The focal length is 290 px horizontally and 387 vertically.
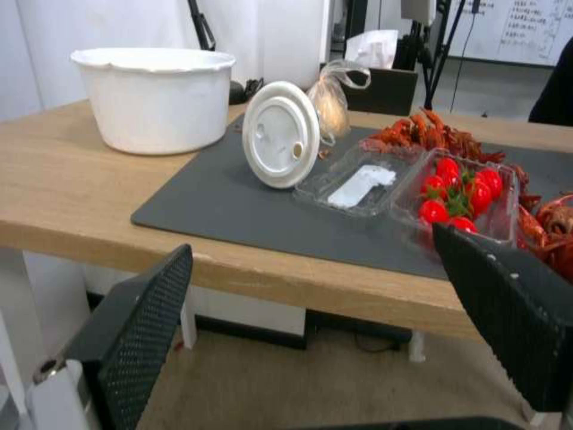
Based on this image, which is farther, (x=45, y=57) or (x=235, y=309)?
(x=235, y=309)

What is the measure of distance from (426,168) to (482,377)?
3.751 ft

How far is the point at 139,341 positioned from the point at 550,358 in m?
0.10

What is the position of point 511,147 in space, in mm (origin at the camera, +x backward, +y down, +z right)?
(-568, -103, 444)

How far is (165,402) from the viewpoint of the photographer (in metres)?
1.00

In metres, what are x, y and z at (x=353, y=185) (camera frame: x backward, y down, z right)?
(-0.360, -0.030, 0.083)

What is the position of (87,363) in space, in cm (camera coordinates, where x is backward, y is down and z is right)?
(-6.5, 2.5, -4.5)

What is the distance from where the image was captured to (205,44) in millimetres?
686

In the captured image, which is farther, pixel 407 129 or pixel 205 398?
pixel 205 398

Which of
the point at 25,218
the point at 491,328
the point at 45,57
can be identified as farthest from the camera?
the point at 45,57

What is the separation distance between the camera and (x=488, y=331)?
88 mm

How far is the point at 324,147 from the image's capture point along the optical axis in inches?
18.74

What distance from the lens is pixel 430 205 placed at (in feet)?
0.91

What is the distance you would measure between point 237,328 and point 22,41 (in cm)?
98.1

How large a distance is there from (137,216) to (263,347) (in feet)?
3.23

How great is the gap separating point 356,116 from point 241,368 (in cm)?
81.3

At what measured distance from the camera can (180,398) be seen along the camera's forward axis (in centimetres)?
101.0

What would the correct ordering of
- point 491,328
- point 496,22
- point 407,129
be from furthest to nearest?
point 496,22, point 407,129, point 491,328

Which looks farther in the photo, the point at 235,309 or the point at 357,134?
the point at 235,309

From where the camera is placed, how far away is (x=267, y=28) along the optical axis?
2.487 feet

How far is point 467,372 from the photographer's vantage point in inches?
46.08

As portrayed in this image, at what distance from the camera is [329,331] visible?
127.2 centimetres

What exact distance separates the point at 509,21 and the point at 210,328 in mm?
2718
